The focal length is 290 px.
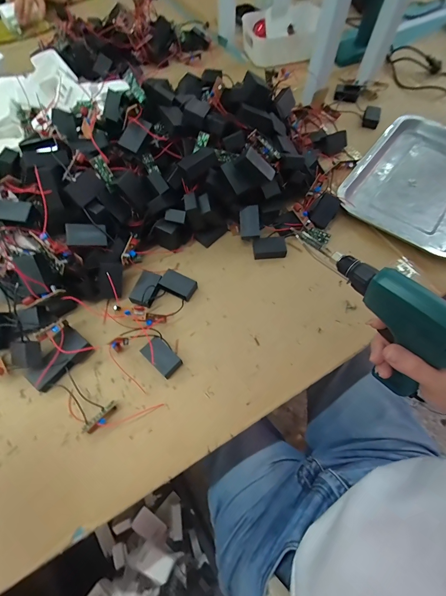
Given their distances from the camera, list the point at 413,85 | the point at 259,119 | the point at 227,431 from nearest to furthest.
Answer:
the point at 227,431, the point at 259,119, the point at 413,85

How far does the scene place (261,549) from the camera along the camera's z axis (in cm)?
38.2

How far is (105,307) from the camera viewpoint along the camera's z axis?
402mm

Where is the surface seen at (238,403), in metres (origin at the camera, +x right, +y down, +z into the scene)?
(0.019, 0.127, 0.347)

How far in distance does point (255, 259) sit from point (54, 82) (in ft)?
1.606

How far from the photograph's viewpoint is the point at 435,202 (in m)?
0.483

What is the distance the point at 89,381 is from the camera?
1.176 ft

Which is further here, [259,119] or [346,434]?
[346,434]

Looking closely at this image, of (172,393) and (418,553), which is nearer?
(418,553)

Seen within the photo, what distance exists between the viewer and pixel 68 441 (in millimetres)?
327

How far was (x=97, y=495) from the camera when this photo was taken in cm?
30.4

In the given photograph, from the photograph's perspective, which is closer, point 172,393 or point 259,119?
point 172,393

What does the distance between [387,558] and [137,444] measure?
0.810ft

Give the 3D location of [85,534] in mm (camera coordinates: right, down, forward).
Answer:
(-138, 238, 290)

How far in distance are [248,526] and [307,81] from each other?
763 mm

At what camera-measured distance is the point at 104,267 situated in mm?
383

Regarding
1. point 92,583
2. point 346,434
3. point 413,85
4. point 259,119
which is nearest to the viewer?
point 259,119

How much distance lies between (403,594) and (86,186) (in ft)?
1.601

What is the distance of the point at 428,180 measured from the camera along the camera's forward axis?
50.9 centimetres

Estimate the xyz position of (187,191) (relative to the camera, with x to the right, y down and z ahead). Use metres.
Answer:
(-0.049, -0.148, 0.402)

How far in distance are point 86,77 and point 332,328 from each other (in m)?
0.776

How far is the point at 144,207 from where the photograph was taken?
41.2 centimetres
